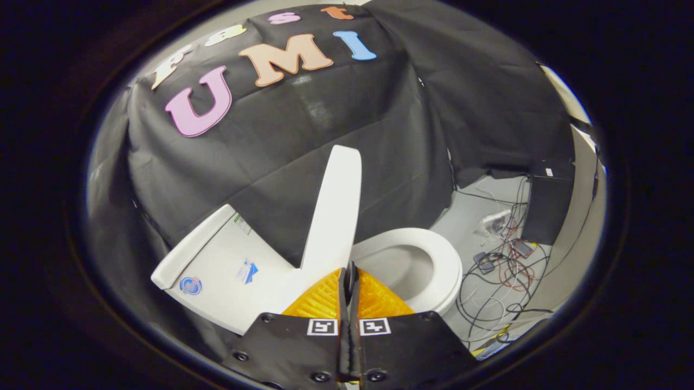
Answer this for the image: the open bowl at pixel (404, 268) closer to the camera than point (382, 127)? yes
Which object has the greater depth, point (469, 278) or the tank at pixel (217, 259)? Point (469, 278) is more distant.
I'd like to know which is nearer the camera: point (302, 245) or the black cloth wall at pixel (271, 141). The black cloth wall at pixel (271, 141) is the nearer one.
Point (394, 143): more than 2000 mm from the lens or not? no
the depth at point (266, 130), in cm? 55.8 cm, roughly.
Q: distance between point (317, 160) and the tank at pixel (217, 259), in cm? ~53.9 cm
